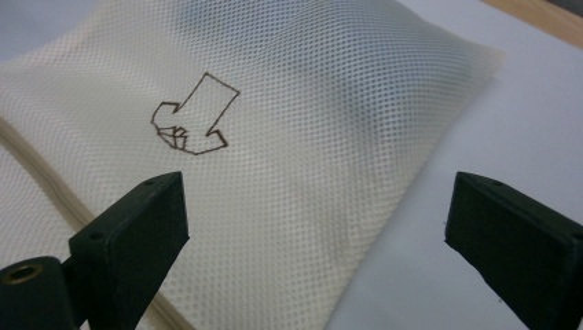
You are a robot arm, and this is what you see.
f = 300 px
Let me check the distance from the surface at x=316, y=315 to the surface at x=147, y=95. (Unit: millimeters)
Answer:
187
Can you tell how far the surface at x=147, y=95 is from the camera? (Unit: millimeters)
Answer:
219
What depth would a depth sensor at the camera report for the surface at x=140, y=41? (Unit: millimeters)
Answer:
231
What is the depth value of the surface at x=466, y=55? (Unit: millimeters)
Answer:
220
